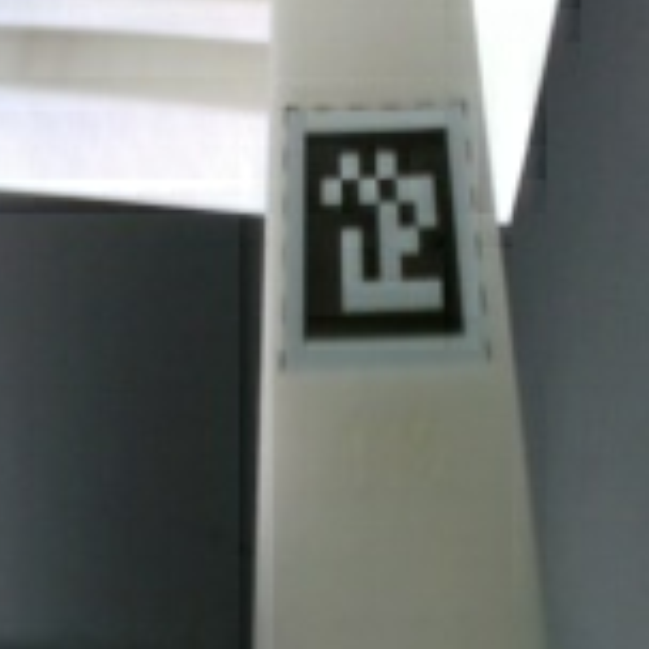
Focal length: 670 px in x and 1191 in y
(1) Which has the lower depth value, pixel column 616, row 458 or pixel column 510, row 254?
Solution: pixel column 510, row 254
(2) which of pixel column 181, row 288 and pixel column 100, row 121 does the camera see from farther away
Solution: pixel column 181, row 288
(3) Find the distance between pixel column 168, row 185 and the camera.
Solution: about 18.6 cm
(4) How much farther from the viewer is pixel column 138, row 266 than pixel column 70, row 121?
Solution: about 6.5 cm
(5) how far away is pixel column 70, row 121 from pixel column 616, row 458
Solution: about 22.5 cm
